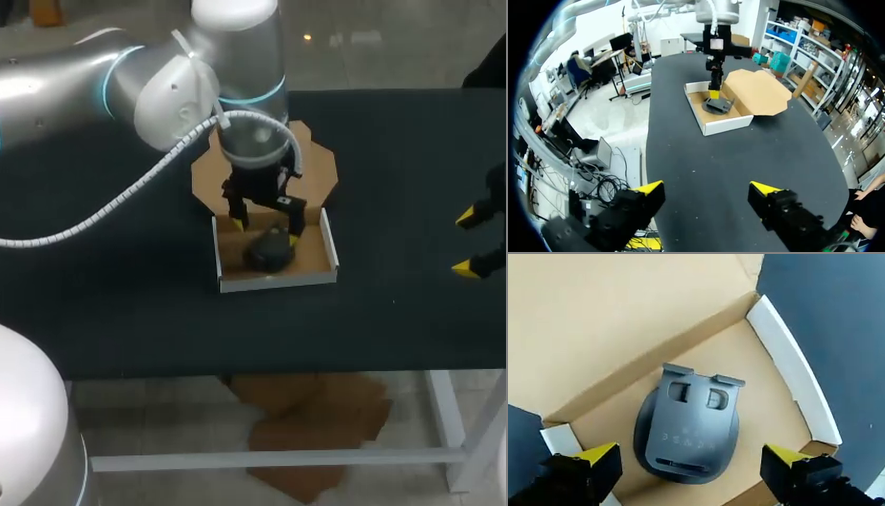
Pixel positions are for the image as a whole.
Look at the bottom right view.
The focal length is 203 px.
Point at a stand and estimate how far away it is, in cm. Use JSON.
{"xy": [687, 426], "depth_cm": 13.9}
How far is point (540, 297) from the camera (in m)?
0.096
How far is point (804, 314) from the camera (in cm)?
17.9
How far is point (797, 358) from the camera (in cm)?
13.3
